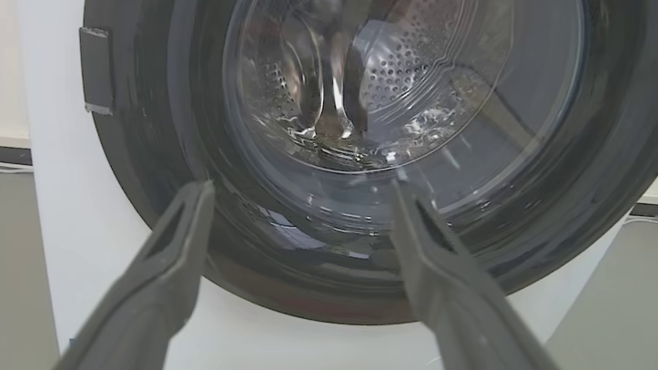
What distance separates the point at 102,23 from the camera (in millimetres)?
264

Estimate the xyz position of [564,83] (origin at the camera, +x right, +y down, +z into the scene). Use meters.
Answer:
(0.194, -0.084, 0.371)

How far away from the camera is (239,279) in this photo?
0.39 metres

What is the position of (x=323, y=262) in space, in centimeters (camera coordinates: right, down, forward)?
(-0.7, 6.8, 40.8)

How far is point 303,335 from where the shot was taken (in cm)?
48.4

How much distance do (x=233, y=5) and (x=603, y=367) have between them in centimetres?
81.3

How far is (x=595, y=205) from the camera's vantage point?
15.97 inches

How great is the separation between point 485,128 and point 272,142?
0.20 metres

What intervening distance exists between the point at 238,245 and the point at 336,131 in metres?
0.13

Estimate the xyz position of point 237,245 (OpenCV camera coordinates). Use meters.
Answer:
(-0.080, 0.050, 0.379)

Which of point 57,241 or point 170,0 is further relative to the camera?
point 57,241

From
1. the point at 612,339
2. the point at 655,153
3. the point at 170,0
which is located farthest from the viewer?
the point at 612,339

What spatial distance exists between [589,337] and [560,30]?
66.0cm

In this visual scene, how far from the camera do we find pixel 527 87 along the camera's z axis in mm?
384

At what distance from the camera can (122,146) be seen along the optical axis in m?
0.32

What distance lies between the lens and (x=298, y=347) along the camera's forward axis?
49.4 centimetres

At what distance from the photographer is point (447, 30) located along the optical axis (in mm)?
357

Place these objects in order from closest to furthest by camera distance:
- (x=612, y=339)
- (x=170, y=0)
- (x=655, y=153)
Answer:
(x=170, y=0) → (x=655, y=153) → (x=612, y=339)

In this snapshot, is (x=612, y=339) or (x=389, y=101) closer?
(x=389, y=101)

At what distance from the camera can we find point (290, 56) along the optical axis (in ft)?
1.12

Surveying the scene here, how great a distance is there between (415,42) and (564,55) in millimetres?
120

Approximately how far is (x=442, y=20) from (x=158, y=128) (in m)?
0.24
